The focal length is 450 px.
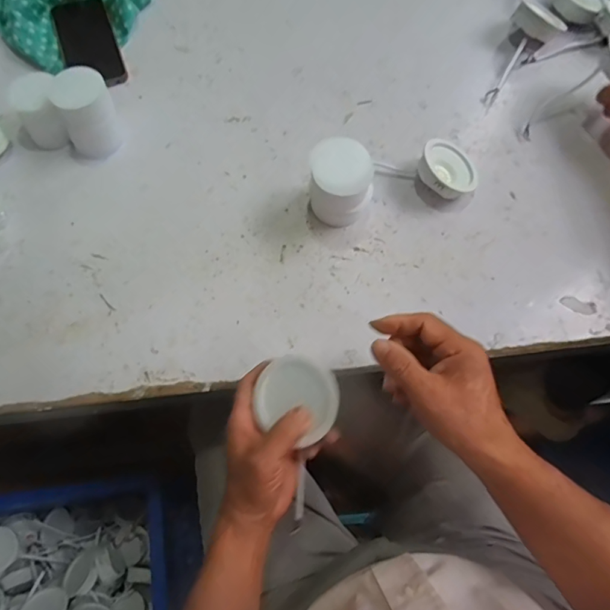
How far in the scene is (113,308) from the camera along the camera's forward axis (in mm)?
471

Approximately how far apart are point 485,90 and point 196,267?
42.6 cm

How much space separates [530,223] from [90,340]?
490 mm

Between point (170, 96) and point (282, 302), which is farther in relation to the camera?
point (170, 96)

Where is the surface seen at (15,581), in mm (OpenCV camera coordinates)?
(-522, 498, 778)

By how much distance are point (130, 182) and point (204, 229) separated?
11.3cm

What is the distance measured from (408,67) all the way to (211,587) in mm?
628

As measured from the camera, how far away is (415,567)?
0.34 meters

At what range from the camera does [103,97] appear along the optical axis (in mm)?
503

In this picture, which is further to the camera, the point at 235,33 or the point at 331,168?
the point at 235,33

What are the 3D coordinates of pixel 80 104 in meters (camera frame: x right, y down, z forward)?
(-0.245, -0.218, 0.482)

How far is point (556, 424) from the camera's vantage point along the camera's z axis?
3.122 feet

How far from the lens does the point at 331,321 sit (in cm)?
46.7

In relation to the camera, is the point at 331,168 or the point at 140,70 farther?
the point at 140,70

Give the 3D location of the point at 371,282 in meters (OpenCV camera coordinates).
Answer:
(0.070, -0.023, 0.486)

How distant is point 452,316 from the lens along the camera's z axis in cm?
47.2

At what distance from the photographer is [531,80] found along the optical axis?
0.61m

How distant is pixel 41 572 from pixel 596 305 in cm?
97.7

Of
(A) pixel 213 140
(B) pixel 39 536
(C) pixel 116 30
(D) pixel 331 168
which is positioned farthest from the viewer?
(B) pixel 39 536

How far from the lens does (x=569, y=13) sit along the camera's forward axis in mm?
613

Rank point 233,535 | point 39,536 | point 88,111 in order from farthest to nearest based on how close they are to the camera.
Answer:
point 39,536 → point 88,111 → point 233,535

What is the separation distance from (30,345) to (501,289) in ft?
1.61

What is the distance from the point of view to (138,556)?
0.80 metres
